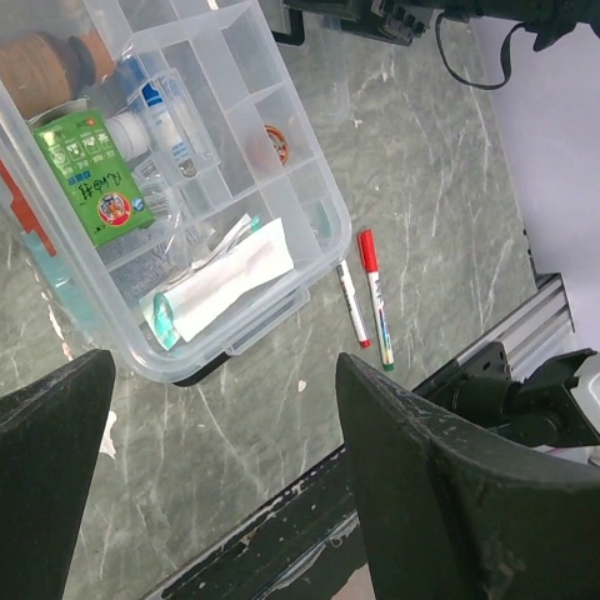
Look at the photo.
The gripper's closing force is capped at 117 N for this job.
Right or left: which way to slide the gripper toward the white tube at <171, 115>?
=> Left.
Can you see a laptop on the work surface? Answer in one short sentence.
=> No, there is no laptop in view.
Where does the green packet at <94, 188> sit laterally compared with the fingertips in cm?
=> Left by 6.8 centimetres.
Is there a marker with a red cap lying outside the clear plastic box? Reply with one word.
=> Yes
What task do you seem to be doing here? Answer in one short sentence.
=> I seem to be sorting or packing small items in a clear divided box.
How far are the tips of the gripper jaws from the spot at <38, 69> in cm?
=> 24.1 centimetres.
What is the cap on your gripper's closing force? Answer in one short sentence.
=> The closing force is capped at 117 N.
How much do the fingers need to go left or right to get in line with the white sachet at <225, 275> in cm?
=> Left by 1.1 centimetres.
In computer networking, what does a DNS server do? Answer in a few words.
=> Translates domain names into IP addresses
